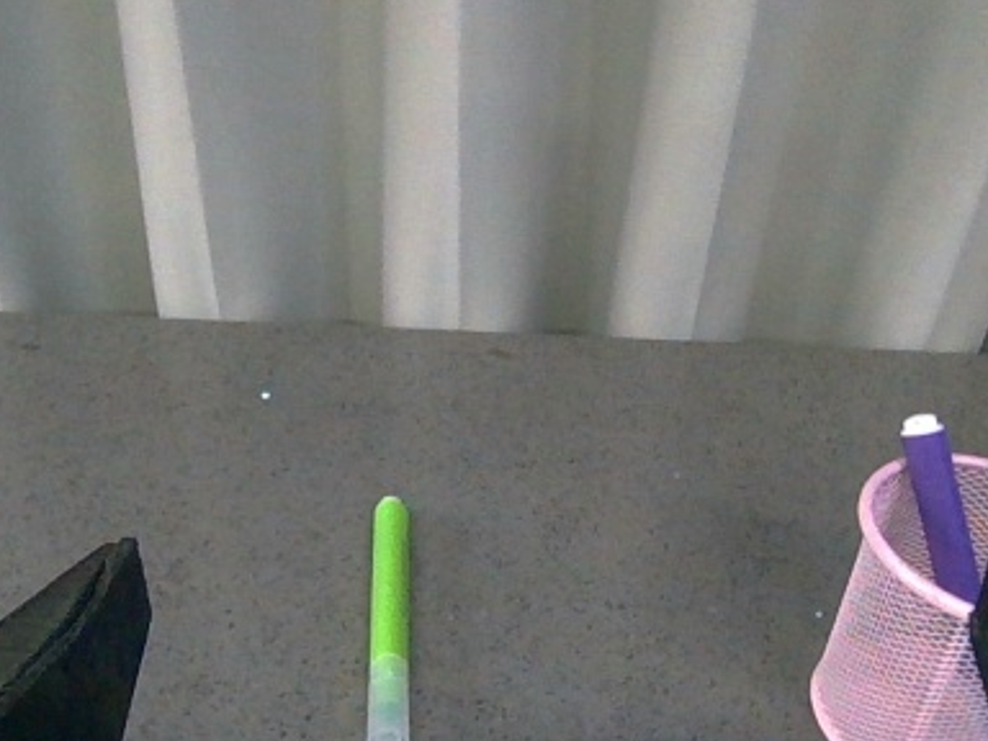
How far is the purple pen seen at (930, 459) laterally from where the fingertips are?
16.3 cm to the right.
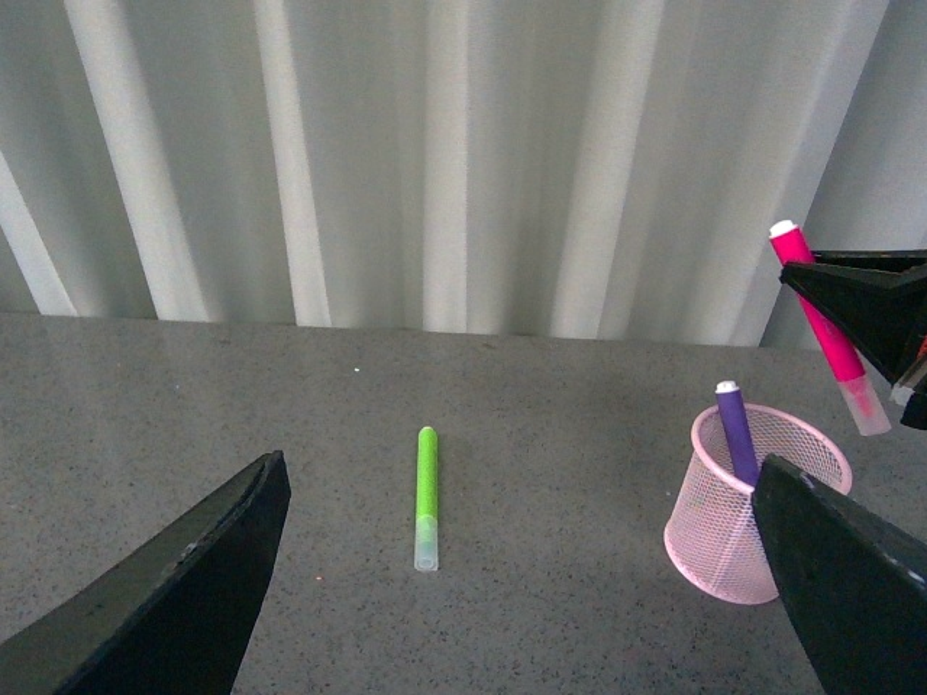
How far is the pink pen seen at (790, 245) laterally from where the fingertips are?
15.4 cm to the right.
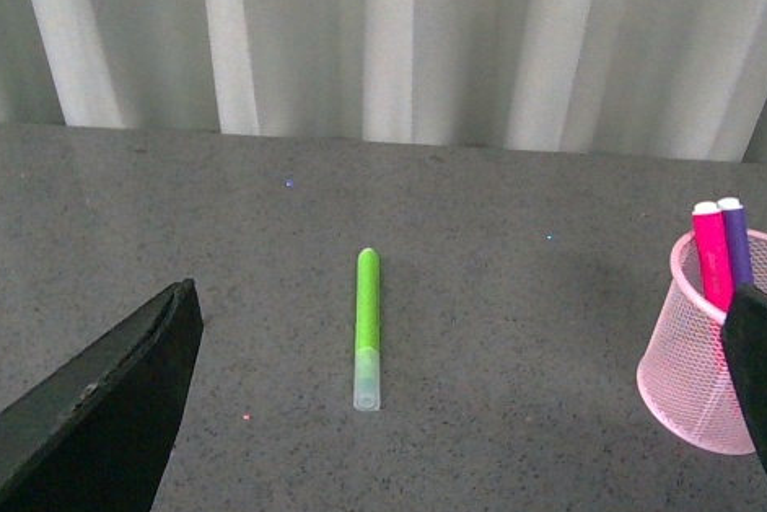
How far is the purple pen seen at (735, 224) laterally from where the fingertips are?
17.2 cm to the right.
